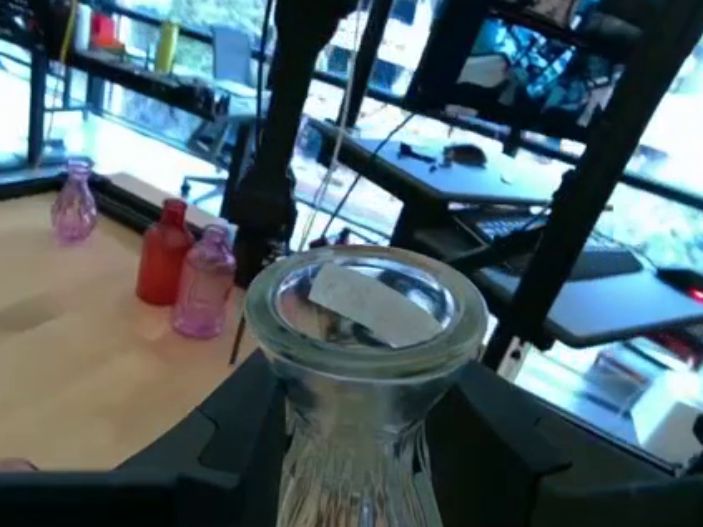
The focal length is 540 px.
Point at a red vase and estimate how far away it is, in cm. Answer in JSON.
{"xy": [167, 238], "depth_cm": 63.7}
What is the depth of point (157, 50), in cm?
239.3
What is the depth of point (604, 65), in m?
0.957
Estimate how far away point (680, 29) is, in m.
0.454
